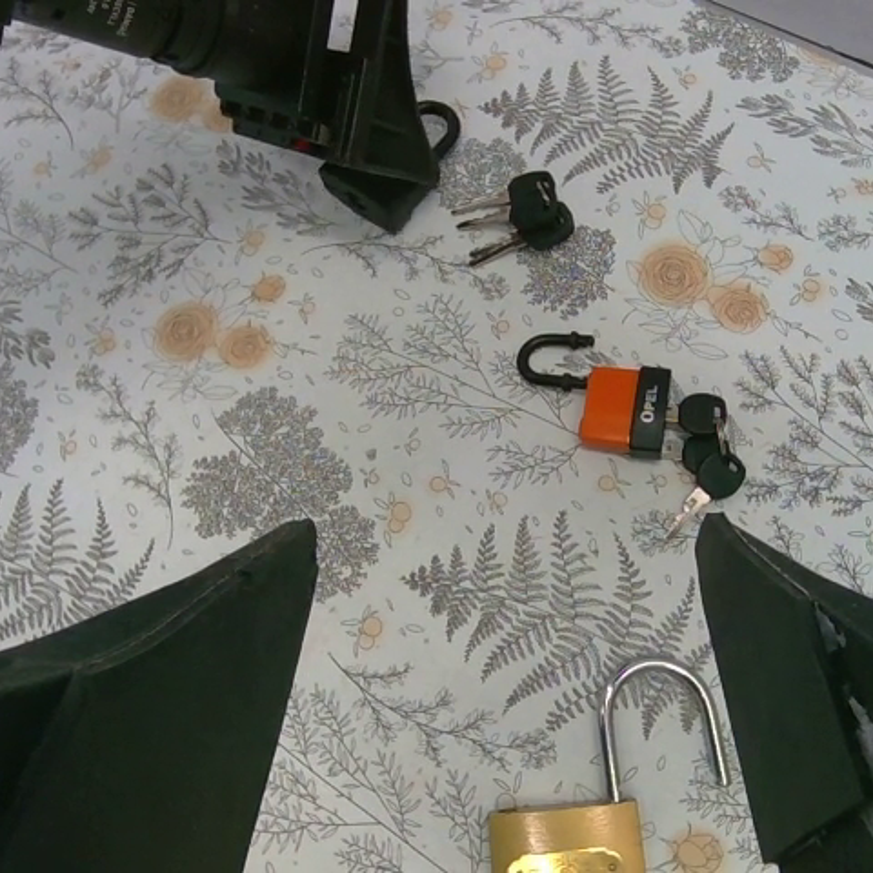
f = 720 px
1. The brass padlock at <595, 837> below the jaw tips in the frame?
yes
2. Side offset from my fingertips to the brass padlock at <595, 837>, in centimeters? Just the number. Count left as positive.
-3.7
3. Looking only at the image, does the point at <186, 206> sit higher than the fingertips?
yes
